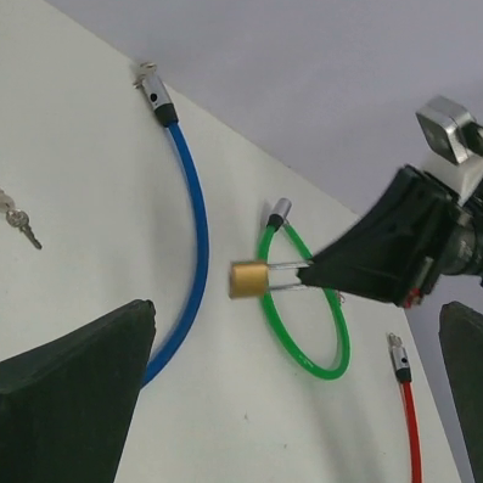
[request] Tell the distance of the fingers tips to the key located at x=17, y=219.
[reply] roughly 0.31 metres
